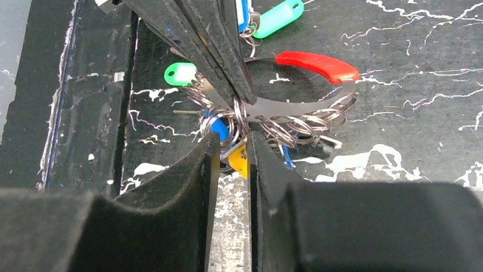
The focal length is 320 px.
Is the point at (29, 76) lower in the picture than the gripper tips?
no
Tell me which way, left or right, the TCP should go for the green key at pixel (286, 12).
right
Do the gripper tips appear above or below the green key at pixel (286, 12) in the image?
below
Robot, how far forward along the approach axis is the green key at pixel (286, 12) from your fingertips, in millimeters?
138 mm
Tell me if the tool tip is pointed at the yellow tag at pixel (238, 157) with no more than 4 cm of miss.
yes
